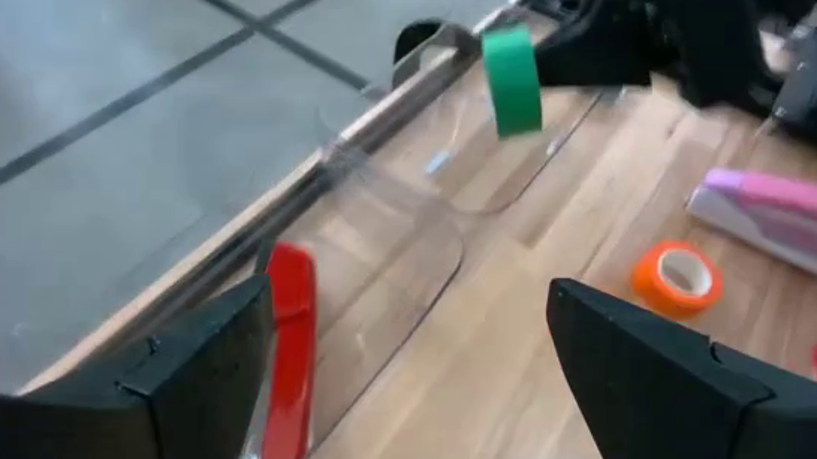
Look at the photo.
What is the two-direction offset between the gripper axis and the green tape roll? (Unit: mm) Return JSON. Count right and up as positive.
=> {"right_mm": 65, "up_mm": 57}
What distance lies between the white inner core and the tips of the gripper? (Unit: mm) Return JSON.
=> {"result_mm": 390}
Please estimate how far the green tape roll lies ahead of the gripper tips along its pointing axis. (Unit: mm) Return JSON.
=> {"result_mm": 184}
